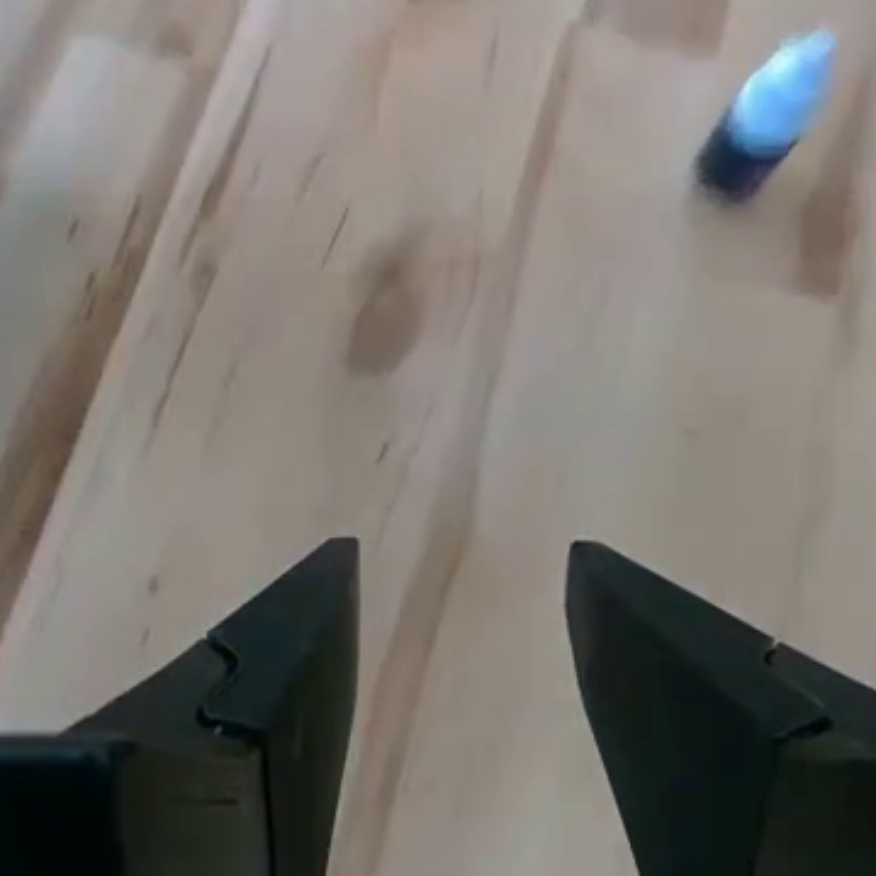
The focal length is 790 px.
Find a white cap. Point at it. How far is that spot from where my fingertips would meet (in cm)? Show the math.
Where the fingertips would meet: pixel (477, 583), depth ≈ 11.0 cm
White cap: pixel (784, 88), depth ≈ 17.3 cm
Ahead = object depth − fingertip depth = 17.3 − 11.0 = 6.3 cm
Right of the fingertips ≈ 7.4 cm
Down from the fingertips ≈ -9.8 cm
Total distance = √(ahead² + right² + down²) = √(6.3² + 7.4² + (-9.8)²) = 13.8 cm
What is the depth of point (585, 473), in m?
0.194
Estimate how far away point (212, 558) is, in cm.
18.8
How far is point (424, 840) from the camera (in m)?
0.175
